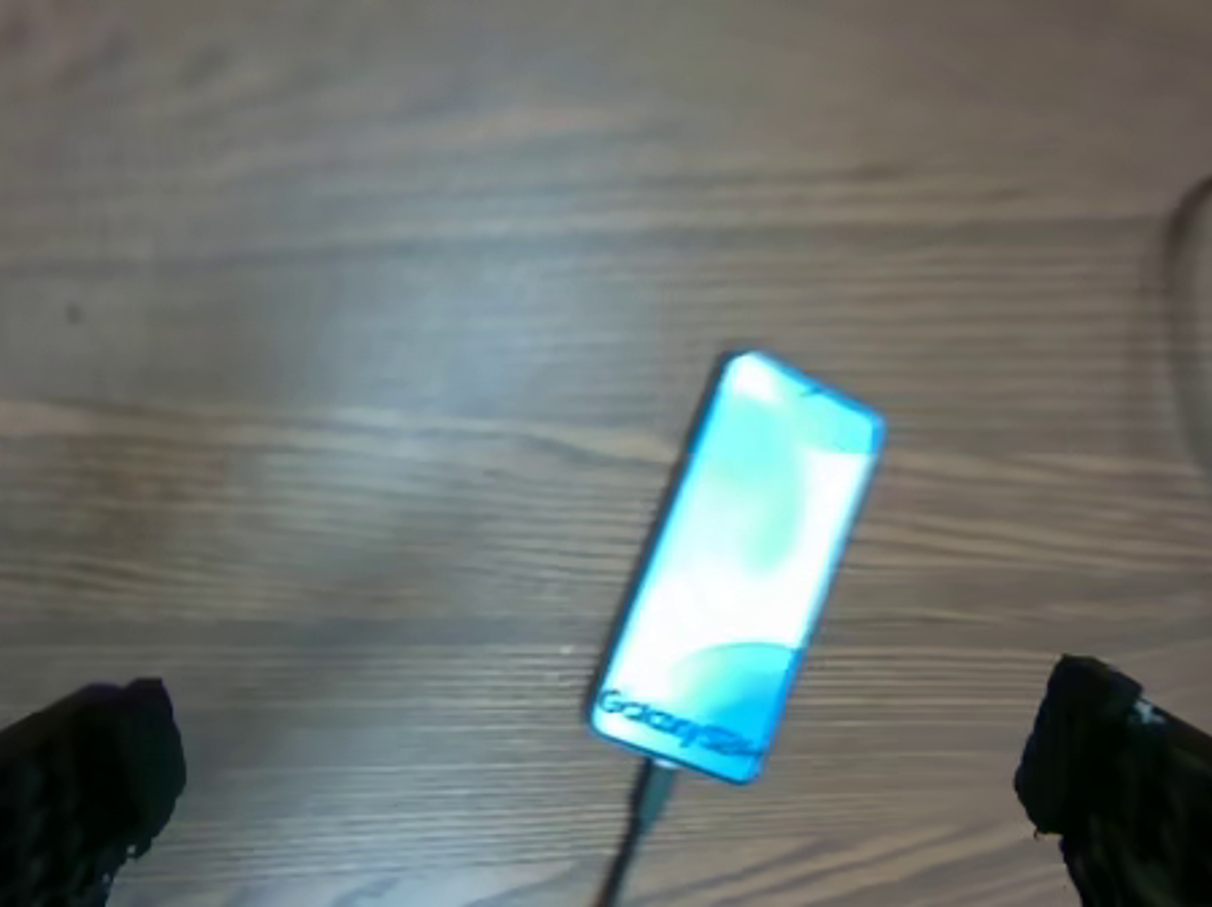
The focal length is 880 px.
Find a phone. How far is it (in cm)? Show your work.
Location: (749, 557)
Endpoints: (665, 759), (810, 378)
Apparent size = √((810 − 665)² + (759 − 378)²) = 408 px
Real size ≈ 15.7 cm
Distance from the camera = focal length × real size ÷ apparent size = 880 × 15.7 ÷ 408 = 33.9 cm
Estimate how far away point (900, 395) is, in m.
0.371
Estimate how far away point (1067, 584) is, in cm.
39.7
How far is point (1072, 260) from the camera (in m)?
0.400
